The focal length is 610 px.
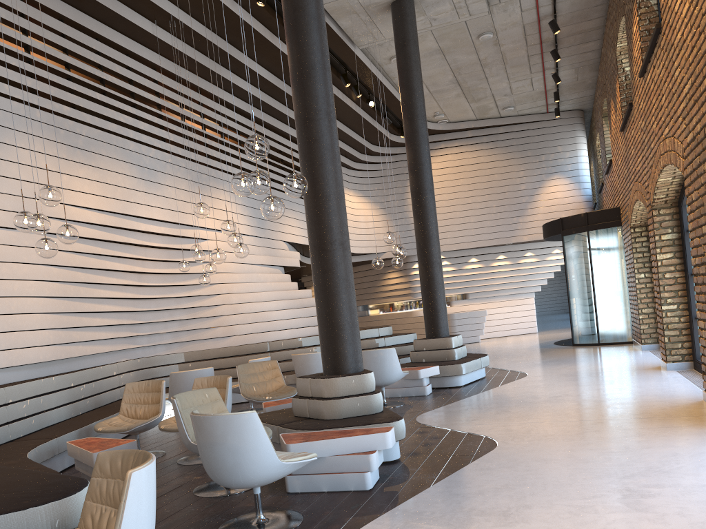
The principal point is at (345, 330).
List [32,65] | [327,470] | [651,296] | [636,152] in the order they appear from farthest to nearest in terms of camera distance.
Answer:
[651,296] > [636,152] > [32,65] > [327,470]

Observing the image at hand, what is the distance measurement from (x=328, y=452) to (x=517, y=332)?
604 inches

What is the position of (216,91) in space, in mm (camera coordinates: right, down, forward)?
(-2227, -4125, 10484)

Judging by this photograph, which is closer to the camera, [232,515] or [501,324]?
[232,515]

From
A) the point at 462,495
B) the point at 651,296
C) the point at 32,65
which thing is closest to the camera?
the point at 462,495

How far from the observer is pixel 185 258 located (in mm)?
9560

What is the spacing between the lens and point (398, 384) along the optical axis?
8543 mm

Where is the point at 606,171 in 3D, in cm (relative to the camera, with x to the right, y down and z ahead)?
(599, -364, 1397)

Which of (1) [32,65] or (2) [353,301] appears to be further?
(1) [32,65]

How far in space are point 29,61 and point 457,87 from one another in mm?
9732

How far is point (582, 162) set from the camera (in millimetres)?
16818

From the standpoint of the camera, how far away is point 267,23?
963cm

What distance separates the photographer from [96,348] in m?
7.96

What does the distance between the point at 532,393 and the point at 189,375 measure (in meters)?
4.27

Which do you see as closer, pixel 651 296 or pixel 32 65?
pixel 32 65

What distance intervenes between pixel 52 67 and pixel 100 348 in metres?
3.47

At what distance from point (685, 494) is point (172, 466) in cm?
423

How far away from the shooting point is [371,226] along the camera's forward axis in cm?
1740

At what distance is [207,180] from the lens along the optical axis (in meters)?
10.0

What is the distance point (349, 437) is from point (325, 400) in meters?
0.91

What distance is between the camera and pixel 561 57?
1288 cm

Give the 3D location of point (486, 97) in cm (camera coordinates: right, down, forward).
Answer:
(345, -572, 1492)

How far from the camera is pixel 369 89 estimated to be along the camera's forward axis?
1337cm
